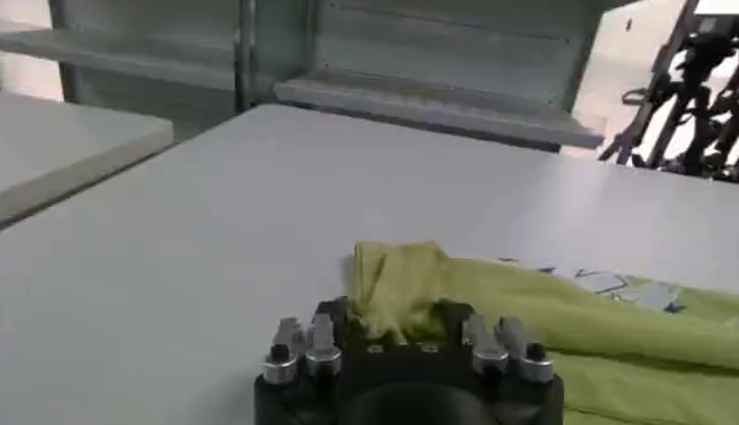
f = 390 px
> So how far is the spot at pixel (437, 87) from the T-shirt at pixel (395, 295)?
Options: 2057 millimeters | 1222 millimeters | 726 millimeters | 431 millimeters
1222 millimeters
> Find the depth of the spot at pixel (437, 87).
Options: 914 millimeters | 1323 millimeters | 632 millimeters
1323 millimeters
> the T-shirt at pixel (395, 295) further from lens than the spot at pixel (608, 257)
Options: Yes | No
No
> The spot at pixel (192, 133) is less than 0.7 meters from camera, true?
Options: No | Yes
No
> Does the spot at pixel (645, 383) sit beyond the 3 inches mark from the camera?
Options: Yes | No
Yes
